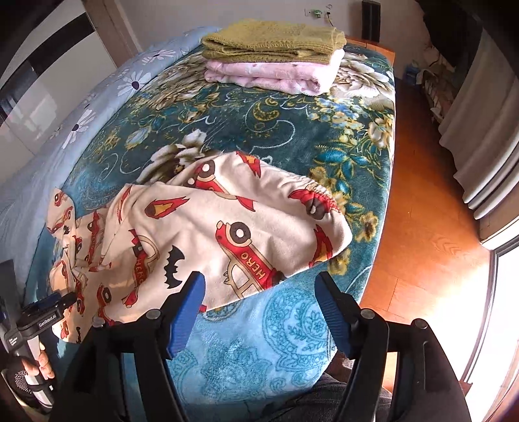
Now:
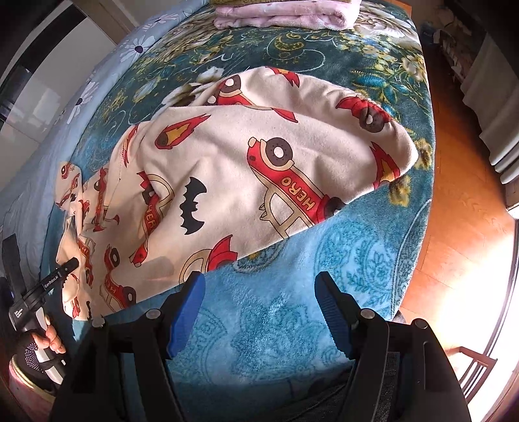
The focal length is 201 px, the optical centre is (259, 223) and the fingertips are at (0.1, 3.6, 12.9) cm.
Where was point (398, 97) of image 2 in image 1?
[355, 171]
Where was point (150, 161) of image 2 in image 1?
[140, 225]
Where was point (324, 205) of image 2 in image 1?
[272, 276]
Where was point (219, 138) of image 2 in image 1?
[195, 218]
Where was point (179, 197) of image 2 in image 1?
[163, 260]
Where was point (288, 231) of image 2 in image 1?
[243, 293]
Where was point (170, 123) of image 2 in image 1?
[158, 197]
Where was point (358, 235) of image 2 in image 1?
[298, 299]
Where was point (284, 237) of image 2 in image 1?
[241, 298]
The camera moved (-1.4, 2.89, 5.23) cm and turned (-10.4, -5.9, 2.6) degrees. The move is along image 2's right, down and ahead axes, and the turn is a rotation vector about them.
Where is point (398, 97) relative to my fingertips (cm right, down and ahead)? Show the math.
Same point in image 1: (355, 171)
Lens distortion: too large to triangulate
Estimated depth ≈ 15.0 cm
Right of the camera ≈ 15.7 cm
Down from the camera ≈ -14.2 cm
Offset = (right, down, depth) - fingertips = (15.7, -14.2, 15.0) - (0.1, 3.6, 12.9) = (15.6, -17.8, 2.1) cm
If I closed now, would that point be between the fingertips? no
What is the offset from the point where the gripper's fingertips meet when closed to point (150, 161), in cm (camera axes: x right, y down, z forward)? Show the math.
Same point in image 1: (140, 225)
Lens distortion: too large to triangulate
Estimated depth ≈ 15.8 cm
Right of the camera ≈ -10.0 cm
Down from the camera ≈ -5.6 cm
Offset = (right, down, depth) - fingertips = (-10.0, -5.6, 15.8) - (0.1, 3.6, 12.9) = (-10.1, -9.2, 2.9) cm
If I closed now, would that point be between the fingertips? no
